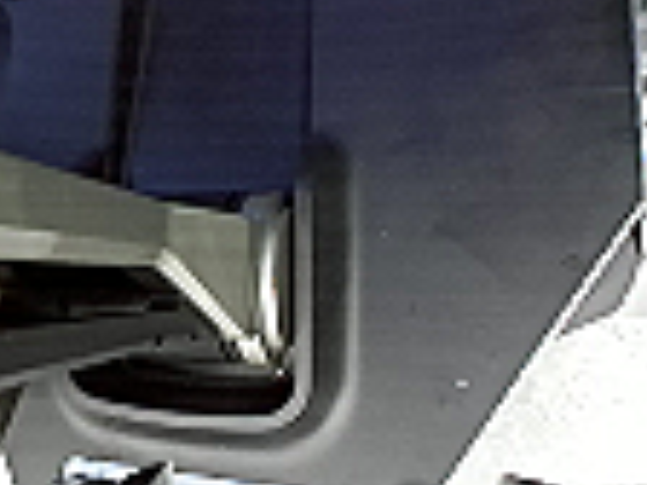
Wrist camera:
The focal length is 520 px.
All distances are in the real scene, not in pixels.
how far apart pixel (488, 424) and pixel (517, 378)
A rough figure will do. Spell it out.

Thirty-eight millimetres.

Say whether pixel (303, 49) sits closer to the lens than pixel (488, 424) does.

Nope.

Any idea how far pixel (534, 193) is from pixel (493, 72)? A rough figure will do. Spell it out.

Ninety-six millimetres.

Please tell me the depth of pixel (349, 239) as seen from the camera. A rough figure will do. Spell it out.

Four hundred seven millimetres.

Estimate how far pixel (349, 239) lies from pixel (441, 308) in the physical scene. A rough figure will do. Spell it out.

Eighty-five millimetres.

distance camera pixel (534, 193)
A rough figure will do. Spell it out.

Three hundred ninety-five millimetres.

